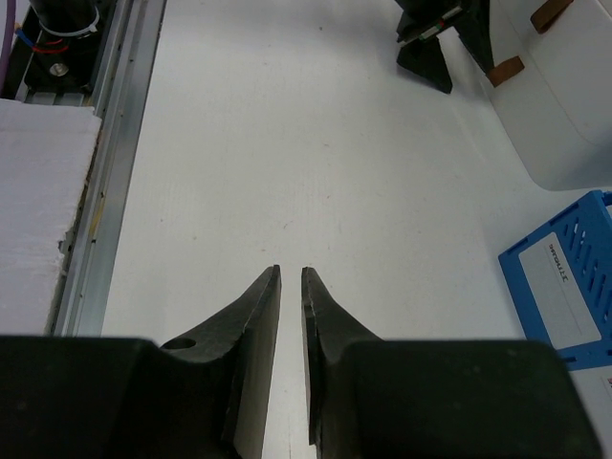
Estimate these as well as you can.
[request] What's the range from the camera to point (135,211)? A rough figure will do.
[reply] It's about 0.36 m away.
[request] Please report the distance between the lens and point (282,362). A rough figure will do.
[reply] About 0.31 m from the camera.
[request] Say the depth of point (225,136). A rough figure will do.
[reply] Roughly 0.41 m.
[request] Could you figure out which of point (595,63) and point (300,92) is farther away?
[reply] Probably point (300,92).
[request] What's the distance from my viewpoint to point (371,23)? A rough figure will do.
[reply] Depth: 0.52 m.
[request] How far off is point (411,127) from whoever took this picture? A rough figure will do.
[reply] The depth is 0.44 m.
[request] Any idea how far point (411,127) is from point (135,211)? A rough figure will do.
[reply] Approximately 0.32 m.
